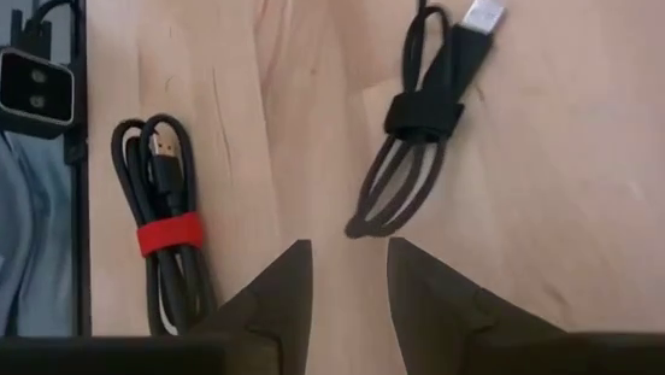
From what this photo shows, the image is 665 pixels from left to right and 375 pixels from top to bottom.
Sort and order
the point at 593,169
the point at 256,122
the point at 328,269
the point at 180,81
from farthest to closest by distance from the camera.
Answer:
the point at 180,81
the point at 256,122
the point at 328,269
the point at 593,169

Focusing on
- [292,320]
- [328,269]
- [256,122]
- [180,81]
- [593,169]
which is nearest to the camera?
[292,320]

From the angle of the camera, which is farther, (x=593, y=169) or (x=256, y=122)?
(x=256, y=122)

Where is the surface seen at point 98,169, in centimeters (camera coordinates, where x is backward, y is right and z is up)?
(-24.9, -15.5, 1.2)

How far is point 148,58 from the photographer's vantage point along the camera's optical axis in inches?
9.50

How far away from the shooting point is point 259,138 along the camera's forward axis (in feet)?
0.63

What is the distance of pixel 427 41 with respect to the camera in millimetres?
158

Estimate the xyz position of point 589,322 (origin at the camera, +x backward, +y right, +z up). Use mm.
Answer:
(-122, 79, -42)

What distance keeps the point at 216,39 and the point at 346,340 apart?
0.562ft

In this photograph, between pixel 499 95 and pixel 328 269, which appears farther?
pixel 328 269

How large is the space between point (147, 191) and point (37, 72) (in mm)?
130

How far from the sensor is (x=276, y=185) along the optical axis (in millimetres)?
183

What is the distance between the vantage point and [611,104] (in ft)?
0.42

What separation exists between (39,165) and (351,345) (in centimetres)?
27.0

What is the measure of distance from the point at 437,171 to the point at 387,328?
6.2 centimetres

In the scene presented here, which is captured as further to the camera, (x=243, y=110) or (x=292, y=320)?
(x=243, y=110)

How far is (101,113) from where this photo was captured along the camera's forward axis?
0.26m

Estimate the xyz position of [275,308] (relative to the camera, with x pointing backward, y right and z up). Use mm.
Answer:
(-65, -10, -20)

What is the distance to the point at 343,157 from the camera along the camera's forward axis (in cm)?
16.8

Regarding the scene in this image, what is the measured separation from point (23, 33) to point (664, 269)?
0.35 meters

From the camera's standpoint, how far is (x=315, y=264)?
0.17 metres

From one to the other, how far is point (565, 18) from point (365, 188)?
91 millimetres

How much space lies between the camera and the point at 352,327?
156mm
